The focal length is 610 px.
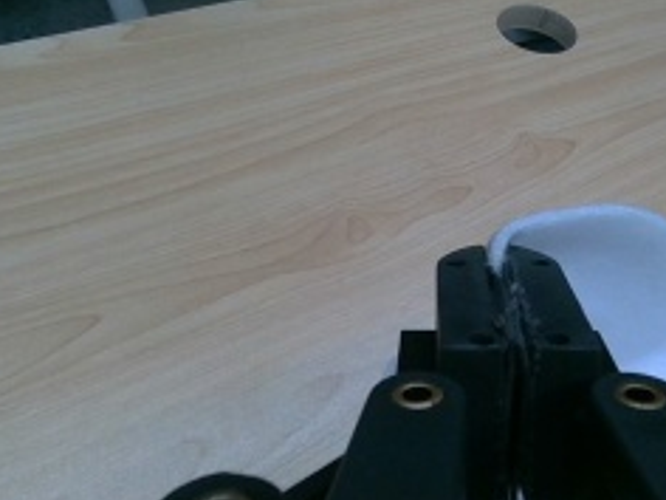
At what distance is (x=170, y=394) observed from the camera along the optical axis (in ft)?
0.730

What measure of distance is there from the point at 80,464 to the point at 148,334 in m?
0.049

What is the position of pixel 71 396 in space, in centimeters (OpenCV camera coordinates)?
(-8.7, 5.0, 22.2)

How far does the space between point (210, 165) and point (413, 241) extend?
0.321 ft

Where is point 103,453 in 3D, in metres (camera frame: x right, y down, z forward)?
(-0.073, 0.066, 0.211)

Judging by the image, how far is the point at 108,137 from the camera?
0.297 meters

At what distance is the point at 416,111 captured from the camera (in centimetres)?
31.1

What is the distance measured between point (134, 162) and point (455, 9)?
0.685 feet

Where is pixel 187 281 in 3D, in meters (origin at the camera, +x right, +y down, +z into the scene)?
(-0.055, 0.012, 0.250)

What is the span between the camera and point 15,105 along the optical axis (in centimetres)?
30.8

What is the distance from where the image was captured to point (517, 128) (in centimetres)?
30.5

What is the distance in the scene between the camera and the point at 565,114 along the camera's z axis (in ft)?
1.026

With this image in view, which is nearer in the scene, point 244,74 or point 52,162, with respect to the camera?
point 52,162

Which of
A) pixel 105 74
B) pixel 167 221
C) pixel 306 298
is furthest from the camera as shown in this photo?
pixel 105 74

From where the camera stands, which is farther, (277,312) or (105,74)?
(105,74)

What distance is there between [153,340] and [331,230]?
0.270 ft

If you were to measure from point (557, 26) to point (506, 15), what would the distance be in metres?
0.032

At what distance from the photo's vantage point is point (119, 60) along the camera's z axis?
329 mm

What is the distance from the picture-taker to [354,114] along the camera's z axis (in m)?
0.309

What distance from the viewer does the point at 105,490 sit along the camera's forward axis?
0.667ft

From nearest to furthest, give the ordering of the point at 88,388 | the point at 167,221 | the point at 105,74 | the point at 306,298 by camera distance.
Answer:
1. the point at 88,388
2. the point at 306,298
3. the point at 167,221
4. the point at 105,74

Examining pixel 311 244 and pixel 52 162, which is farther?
pixel 52 162
